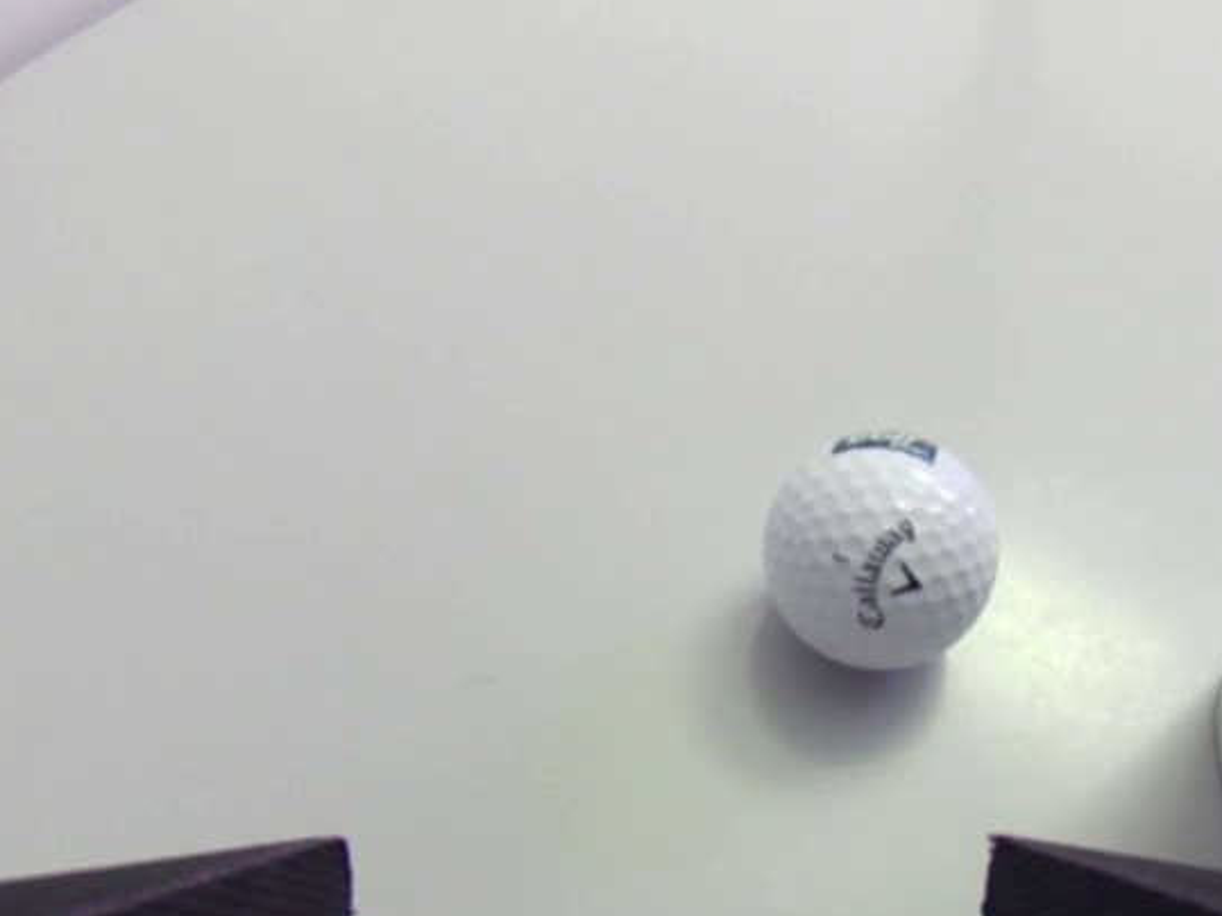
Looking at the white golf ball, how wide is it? 4.0 centimeters, roughly.
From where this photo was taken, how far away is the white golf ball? About 16.7 centimeters.
